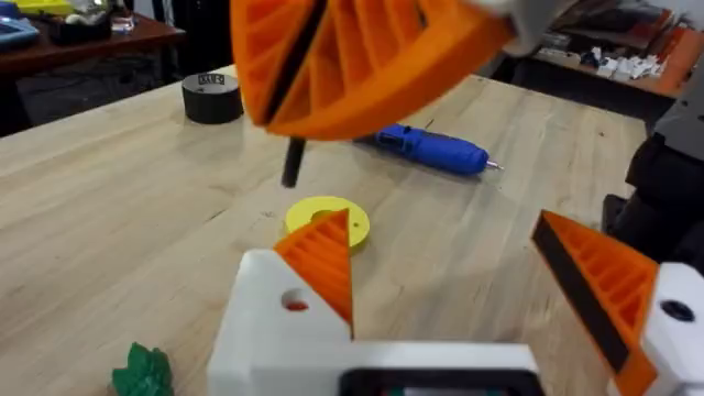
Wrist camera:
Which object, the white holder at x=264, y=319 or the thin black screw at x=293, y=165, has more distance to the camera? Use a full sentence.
Comparing how far the white holder at x=264, y=319 and the thin black screw at x=293, y=165 are from the camera, the farther is the thin black screw.
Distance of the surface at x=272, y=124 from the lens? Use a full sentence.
From where the picture was taken, the surface at x=272, y=124 is about 12.6 centimetres away.
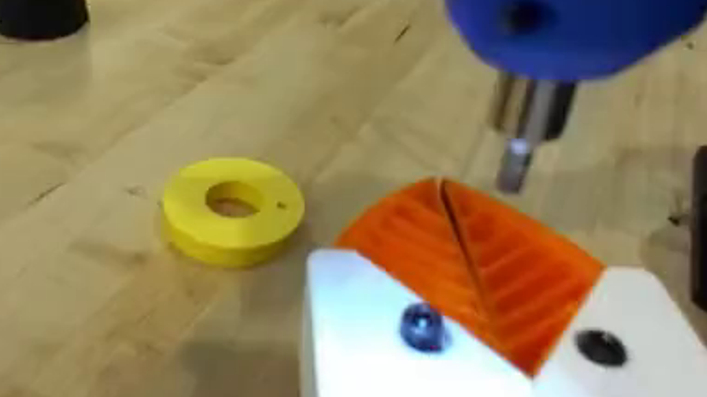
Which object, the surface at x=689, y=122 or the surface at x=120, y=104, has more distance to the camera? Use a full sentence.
Comparing how far the surface at x=689, y=122 and the surface at x=120, y=104 are from the camera, the farther is the surface at x=689, y=122.
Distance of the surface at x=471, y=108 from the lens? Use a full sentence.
From where the picture was taken, the surface at x=471, y=108 is about 59.2 centimetres away.
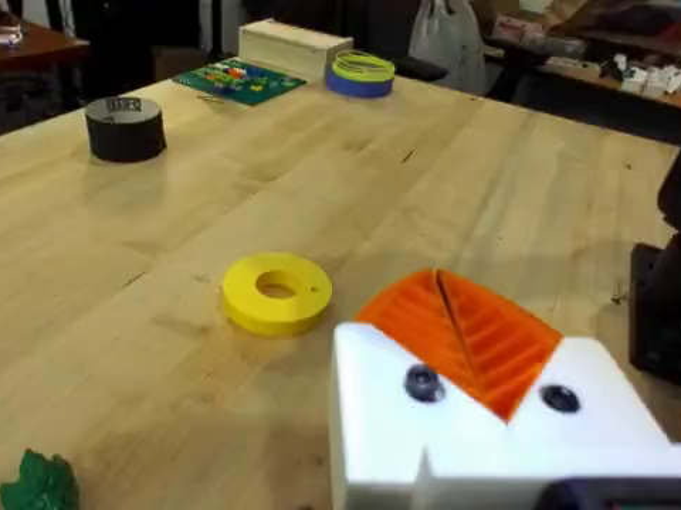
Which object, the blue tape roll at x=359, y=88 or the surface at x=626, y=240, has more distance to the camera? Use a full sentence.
Comparing how far the blue tape roll at x=359, y=88 and the surface at x=626, y=240 are from the camera, the farther is the blue tape roll at x=359, y=88.
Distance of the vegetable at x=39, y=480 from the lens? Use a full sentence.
From where the picture was taken, the vegetable at x=39, y=480 is about 25.2 centimetres away.
